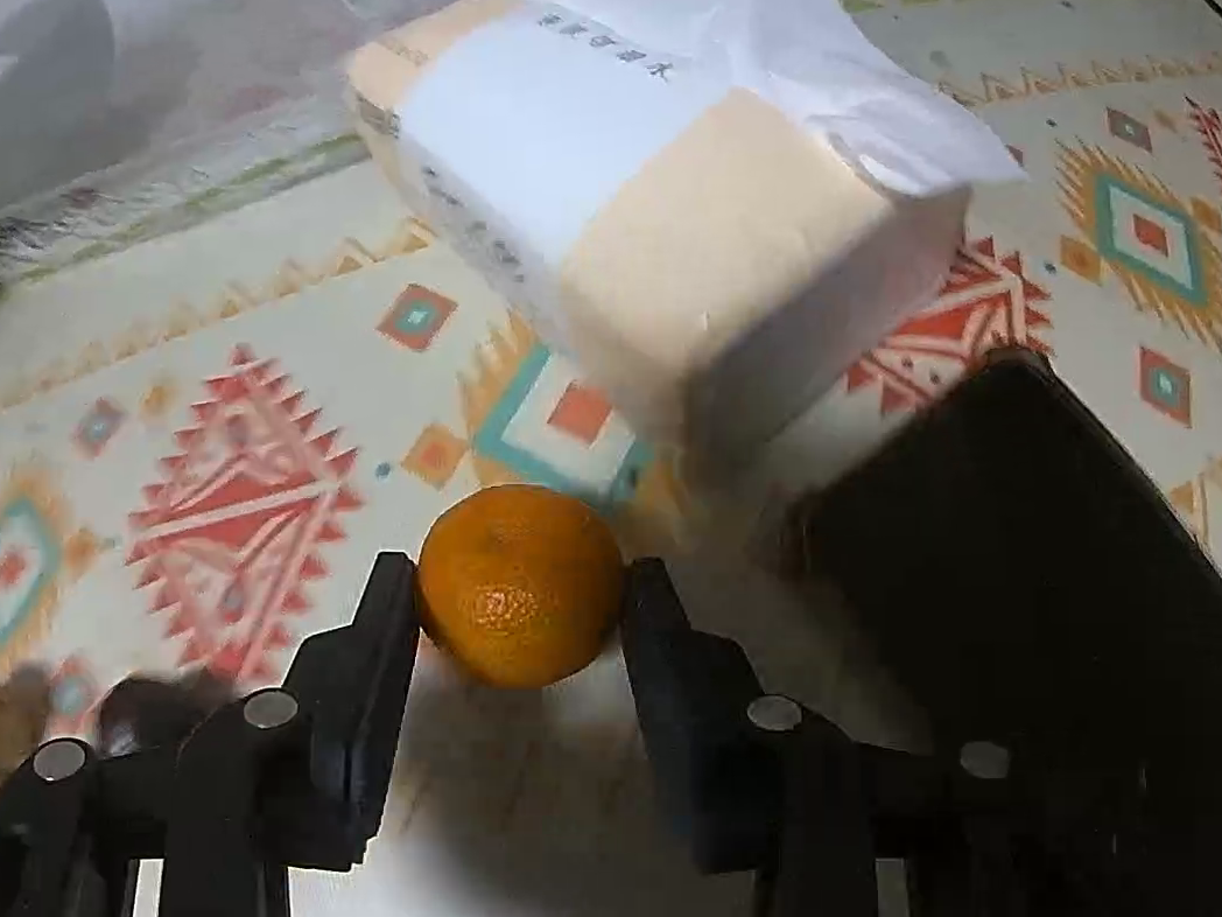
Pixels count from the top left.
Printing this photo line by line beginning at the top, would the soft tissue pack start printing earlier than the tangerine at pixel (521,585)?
Yes.
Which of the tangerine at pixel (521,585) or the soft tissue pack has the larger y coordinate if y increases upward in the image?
The soft tissue pack.
